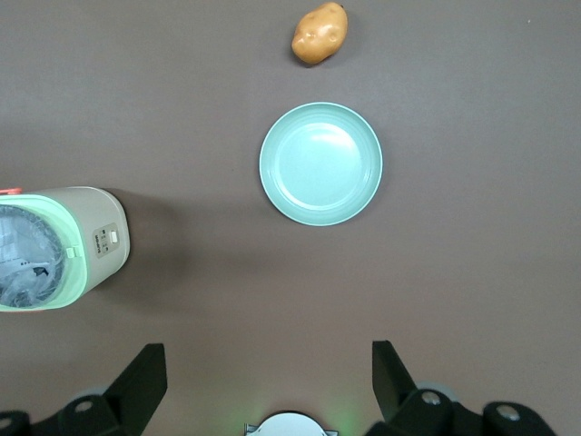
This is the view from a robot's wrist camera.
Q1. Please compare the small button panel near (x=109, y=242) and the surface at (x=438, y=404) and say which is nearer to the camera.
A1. surface at (x=438, y=404)

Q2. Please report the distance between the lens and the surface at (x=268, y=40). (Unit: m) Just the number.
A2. 0.555

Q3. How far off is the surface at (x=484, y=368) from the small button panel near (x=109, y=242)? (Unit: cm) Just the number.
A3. 69.4

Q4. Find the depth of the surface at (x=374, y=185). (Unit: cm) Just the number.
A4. 57.0

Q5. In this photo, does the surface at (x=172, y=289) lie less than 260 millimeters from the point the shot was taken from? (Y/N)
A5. N

